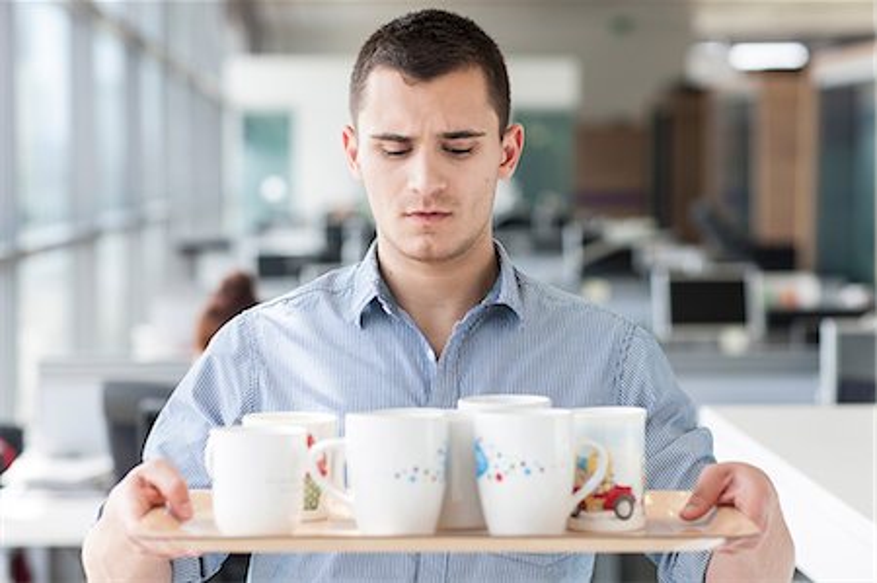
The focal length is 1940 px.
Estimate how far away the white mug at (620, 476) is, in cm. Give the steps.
Endpoints: (609, 406), (607, 532)
True span ≈ 11.7 cm
Apparent span = √((609 - 607)² + (532 - 406)²) = 126 px
Distance = focal length · true span / apparent span = 1940 · 11.7 / 126 = 180.1 cm
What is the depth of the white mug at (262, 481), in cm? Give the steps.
Endpoints: (256, 427), (256, 536)
True span ≈ 9.9 cm
Apparent span = 536 - 427 = 109 px
Distance = focal length · true span / apparent span = 1940 · 9.9 / 109 = 176.2 cm
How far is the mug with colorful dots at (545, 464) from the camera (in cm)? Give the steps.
Endpoints: (475, 461), (608, 462)
True span ≈ 11.8 cm
Apparent span = √((608 - 475)² + (462 - 461)²) = 133 px
Distance = focal length · true span / apparent span = 1940 · 11.8 / 133 = 172.1 cm
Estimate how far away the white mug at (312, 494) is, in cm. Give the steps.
Endpoints: (303, 411), (303, 520)
True span ≈ 10.4 cm
Apparent span = 520 - 411 = 109 px
Distance = focal length · true span / apparent span = 1940 · 10.4 / 109 = 185.1 cm
